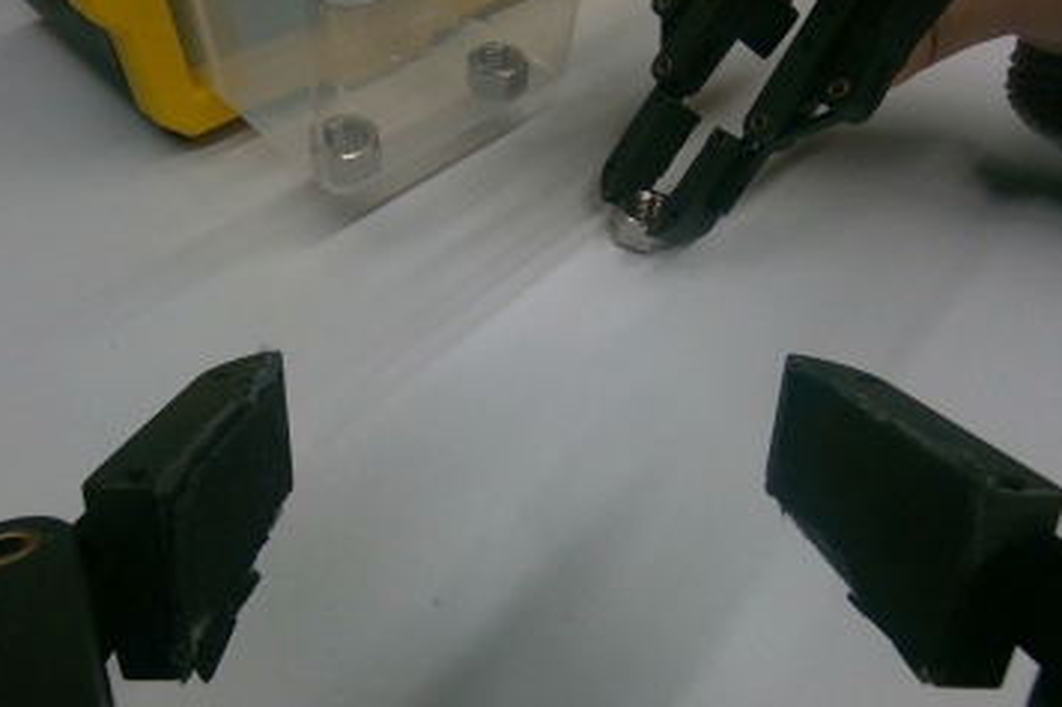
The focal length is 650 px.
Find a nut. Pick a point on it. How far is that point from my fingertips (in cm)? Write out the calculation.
Where the fingertips would meet: pixel (529, 392), depth ≈ 11.4 cm
Nut: pixel (499, 67), depth ≈ 24.7 cm
Ahead = object depth - fingertip depth = 24.7 - 11.4 = 13.3 cm
Right of the fingertips ≈ 0.0 cm
Down from the fingertips ≈ -11.6 cm
Total distance = sqrt(ahead^2 + right^2 + down^2) = sqrt(13.3^2 + 0.0^2 + (-11.6)^2) = 17.6 cm
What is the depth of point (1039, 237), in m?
0.255
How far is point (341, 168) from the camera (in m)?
0.224
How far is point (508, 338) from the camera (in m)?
0.215
